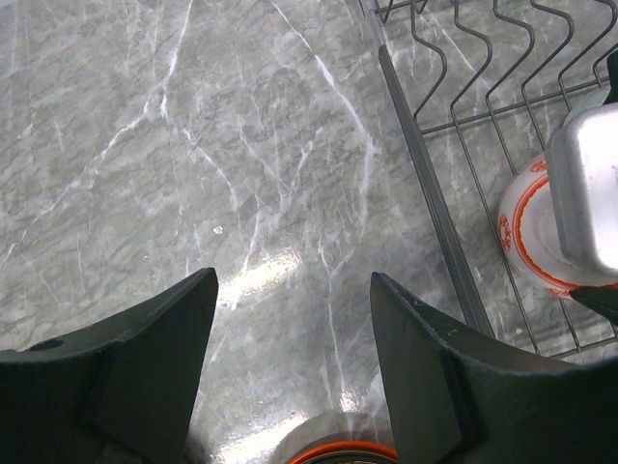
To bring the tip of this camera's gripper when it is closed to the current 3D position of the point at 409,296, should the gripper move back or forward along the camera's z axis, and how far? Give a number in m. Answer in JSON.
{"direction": "back", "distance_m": 0.036}

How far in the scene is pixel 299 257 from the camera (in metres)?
0.312

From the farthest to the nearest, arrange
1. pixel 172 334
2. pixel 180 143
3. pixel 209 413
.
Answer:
pixel 180 143 > pixel 209 413 > pixel 172 334

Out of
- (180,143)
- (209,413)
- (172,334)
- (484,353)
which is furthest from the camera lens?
(180,143)

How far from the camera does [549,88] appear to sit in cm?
32.1

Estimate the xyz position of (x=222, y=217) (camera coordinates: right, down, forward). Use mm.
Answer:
(-71, -14, 317)

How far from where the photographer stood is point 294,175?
319 mm

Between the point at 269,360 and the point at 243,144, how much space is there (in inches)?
7.11

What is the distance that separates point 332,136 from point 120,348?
27.5 centimetres

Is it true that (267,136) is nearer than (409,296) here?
No

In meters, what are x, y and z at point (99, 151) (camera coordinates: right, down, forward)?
(-0.181, -0.072, 0.326)

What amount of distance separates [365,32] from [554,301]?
277 millimetres

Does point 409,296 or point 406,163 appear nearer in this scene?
point 409,296

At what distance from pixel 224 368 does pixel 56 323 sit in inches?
5.76

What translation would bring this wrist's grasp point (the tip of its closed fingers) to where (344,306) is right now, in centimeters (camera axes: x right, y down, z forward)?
(3.6, 4.1, 15.7)

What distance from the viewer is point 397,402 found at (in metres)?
0.106

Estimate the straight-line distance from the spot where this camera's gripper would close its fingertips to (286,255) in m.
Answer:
0.164

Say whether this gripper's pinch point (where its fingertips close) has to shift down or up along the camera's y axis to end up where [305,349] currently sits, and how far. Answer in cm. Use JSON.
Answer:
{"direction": "down", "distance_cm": 7.5}

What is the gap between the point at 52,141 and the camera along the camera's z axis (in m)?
0.328

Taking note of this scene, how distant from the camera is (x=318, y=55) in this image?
33.0cm

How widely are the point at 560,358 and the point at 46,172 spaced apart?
0.455 metres

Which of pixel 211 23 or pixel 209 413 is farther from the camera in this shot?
pixel 211 23

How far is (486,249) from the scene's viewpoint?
12.14 inches

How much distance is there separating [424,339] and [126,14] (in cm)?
38.9

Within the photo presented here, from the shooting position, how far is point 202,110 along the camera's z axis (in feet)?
1.074

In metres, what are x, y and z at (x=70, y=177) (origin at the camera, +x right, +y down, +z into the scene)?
(-0.206, -0.049, 0.324)

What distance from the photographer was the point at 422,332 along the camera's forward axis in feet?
0.283
